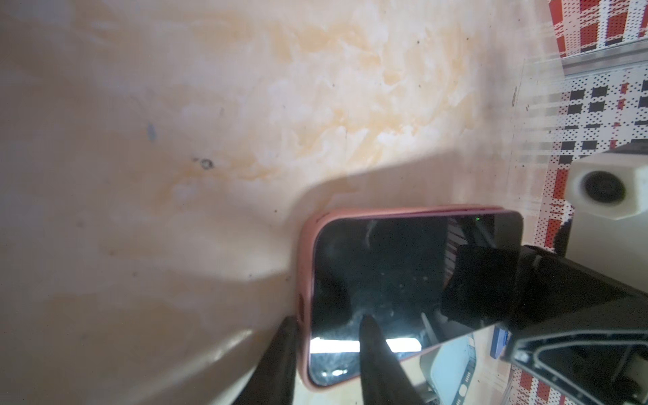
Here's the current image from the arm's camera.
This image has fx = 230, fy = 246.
[request] What is the depth value of the pink phone case located at (304, 280), in centimetres? Round it. Leave out the unit.
[reply] 9
[request] What is the depth value of the spot at (118, 377), in centimetres? Round it. Leave out the unit.
[reply] 6
[request] What is the depth value of the spot at (212, 337), in centimetres? Round it. Leave out the unit.
[reply] 8
[request] What is the depth value of the spot at (107, 183), in centimetres? Round it. Leave out the unit.
[reply] 6
[request] What is the depth value of the spot at (397, 381), in centimetres? Round it. Leave out the unit.
[reply] 6
[request] What is the depth value of the spot at (141, 223), in centimetres? Round it. Leave out the unit.
[reply] 6
